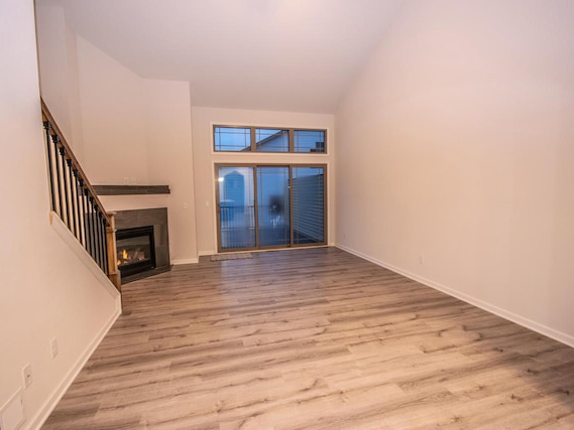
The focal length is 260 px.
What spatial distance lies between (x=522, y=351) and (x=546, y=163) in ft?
5.44

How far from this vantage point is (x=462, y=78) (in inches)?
120

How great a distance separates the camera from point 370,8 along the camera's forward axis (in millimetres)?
3906

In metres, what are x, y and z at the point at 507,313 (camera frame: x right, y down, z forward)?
(2.29, 1.03, 2.69)

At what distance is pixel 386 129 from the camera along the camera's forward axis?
436 centimetres

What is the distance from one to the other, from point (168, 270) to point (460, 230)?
4581 millimetres

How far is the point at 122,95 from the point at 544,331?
6.48m

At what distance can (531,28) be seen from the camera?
2.37 meters

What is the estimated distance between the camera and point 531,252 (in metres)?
2.49

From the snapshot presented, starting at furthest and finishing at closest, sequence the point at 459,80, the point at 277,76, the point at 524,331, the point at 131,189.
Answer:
the point at 277,76 → the point at 131,189 → the point at 459,80 → the point at 524,331

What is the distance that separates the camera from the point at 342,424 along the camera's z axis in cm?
149

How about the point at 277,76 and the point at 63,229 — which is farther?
the point at 277,76

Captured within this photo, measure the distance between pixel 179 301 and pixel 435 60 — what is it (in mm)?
4557

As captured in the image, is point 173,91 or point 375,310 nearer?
point 375,310

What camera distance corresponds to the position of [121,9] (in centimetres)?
347

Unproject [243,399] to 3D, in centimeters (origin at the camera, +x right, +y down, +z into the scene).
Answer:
(-29, 121, 169)

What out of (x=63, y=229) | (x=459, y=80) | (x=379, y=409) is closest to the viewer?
(x=379, y=409)

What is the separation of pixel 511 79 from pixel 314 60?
122 inches

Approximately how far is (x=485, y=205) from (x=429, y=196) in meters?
0.78

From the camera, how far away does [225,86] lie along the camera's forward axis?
4.96m

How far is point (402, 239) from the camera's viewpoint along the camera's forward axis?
417 centimetres

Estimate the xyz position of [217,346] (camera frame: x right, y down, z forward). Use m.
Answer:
(-0.62, 1.17, 2.28)

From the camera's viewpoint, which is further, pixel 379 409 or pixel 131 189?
pixel 131 189
